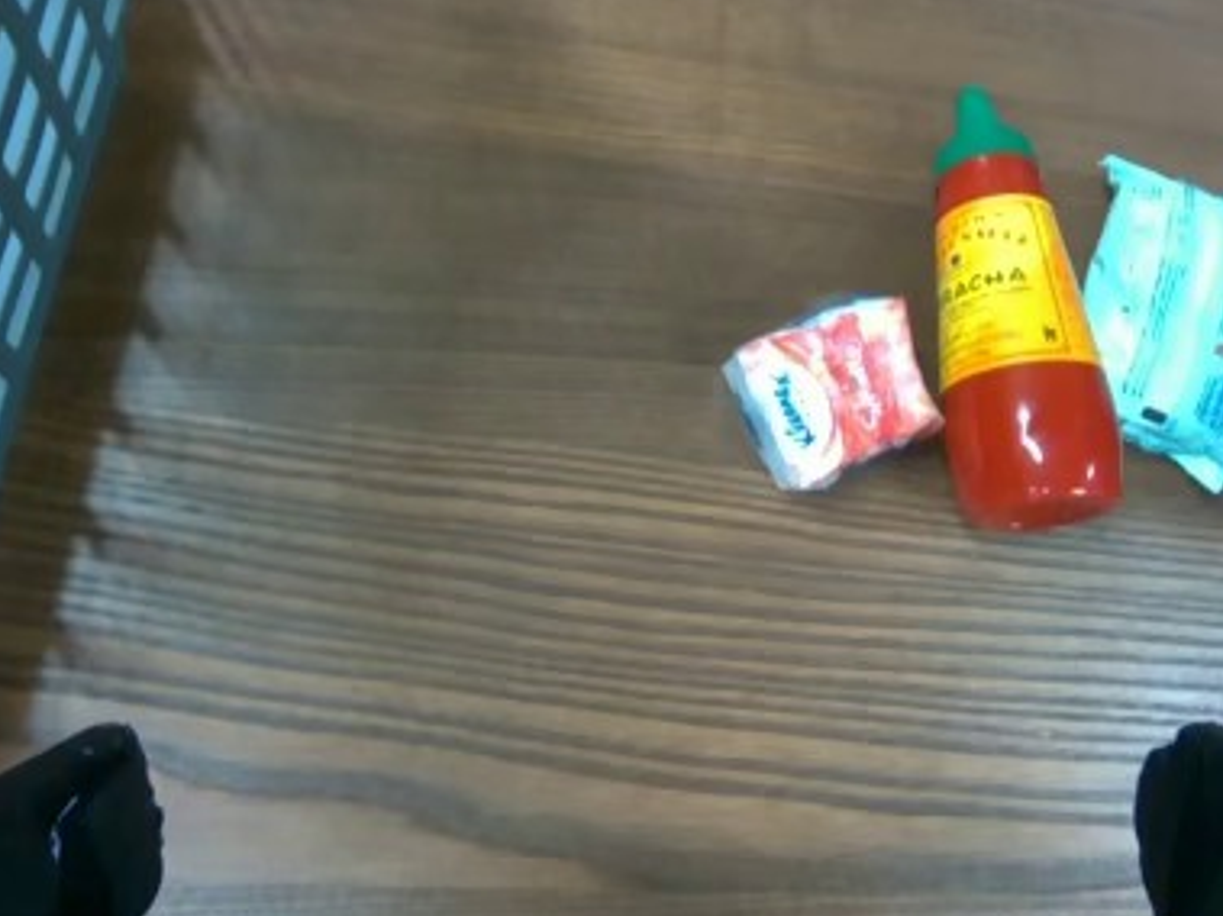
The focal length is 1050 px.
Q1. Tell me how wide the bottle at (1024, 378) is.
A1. I'd put it at 5.1 cm.

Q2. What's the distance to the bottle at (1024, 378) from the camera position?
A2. I'd say 37.0 cm.

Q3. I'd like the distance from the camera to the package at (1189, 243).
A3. I'd estimate 42.8 cm.

